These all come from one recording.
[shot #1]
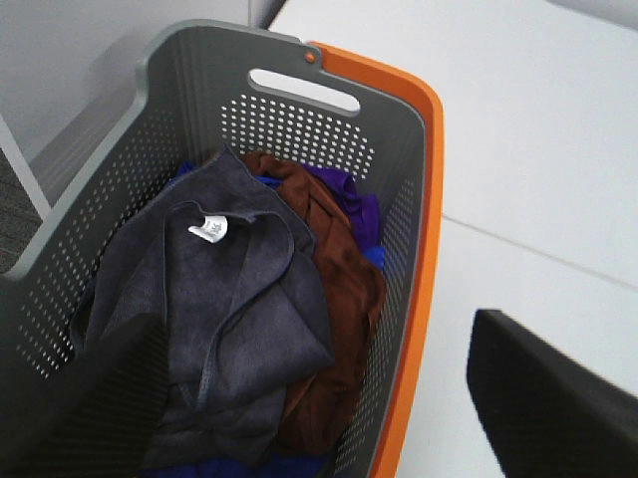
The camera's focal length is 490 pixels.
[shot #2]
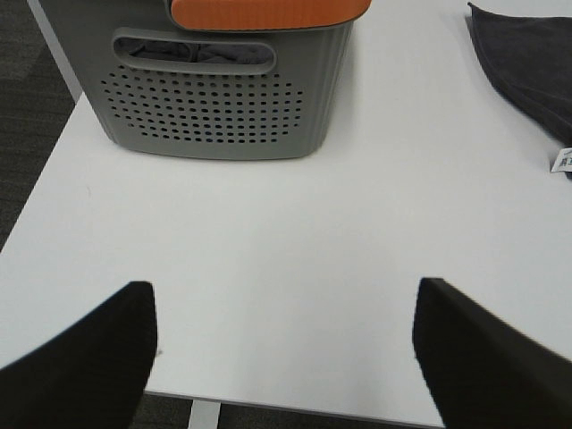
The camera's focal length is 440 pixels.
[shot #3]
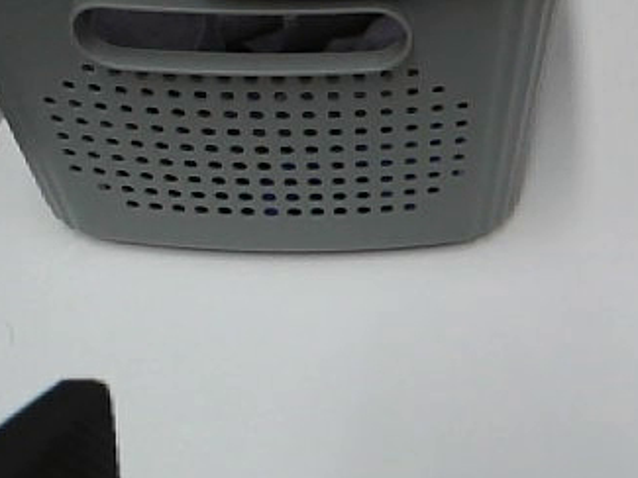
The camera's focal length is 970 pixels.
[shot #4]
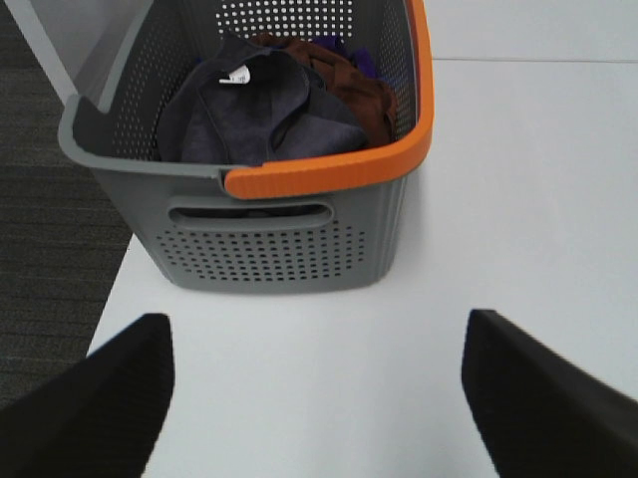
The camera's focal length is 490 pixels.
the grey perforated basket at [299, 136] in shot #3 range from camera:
15 in
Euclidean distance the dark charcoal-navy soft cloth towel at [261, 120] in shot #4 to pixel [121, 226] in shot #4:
39 in
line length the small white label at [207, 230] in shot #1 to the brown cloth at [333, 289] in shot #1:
5 in
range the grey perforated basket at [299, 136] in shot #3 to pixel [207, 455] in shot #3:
5 in
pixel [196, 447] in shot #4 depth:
16 in
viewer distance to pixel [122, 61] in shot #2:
13 in
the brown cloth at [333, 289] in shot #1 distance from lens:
18 in
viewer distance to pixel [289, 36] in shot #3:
14 in
